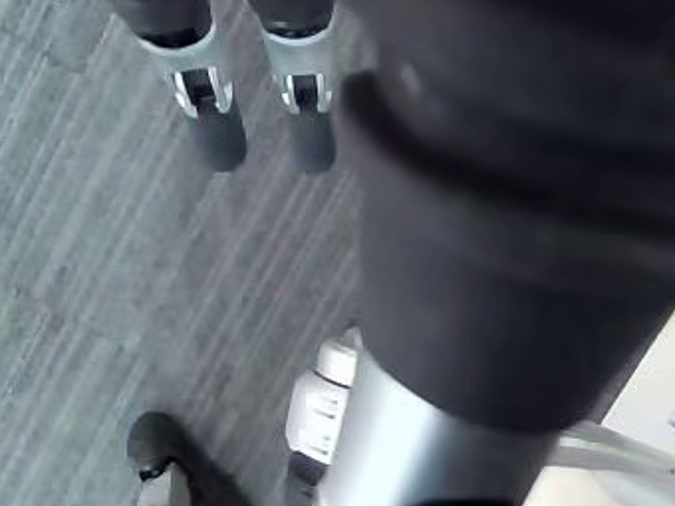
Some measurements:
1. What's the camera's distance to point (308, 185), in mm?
Approximately 568 mm.
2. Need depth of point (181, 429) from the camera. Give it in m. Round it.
The camera is 0.62 m from point (181, 429).
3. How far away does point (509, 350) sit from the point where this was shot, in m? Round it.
Its depth is about 0.07 m.
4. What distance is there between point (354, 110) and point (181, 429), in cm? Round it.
They're about 61 cm apart.
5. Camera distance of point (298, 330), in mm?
598 mm, roughly.
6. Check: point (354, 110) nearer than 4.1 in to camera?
Yes
